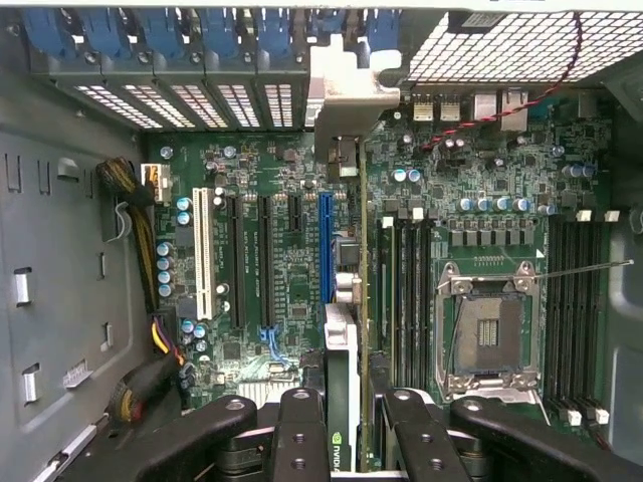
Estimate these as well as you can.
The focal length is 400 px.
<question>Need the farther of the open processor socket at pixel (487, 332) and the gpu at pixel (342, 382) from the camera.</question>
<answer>the open processor socket</answer>
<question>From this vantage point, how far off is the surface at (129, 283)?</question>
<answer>roughly 240 millimetres</answer>
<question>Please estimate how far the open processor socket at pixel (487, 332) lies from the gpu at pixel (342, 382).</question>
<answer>roughly 190 millimetres</answer>
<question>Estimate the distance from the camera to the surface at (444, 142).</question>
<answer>roughly 268 millimetres</answer>
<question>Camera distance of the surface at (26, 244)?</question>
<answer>roughly 151 millimetres</answer>
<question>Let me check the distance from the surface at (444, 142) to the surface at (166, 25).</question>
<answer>roughly 190 millimetres</answer>
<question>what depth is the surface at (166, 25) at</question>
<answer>roughly 140 millimetres</answer>
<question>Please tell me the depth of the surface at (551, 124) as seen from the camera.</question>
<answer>roughly 275 millimetres</answer>
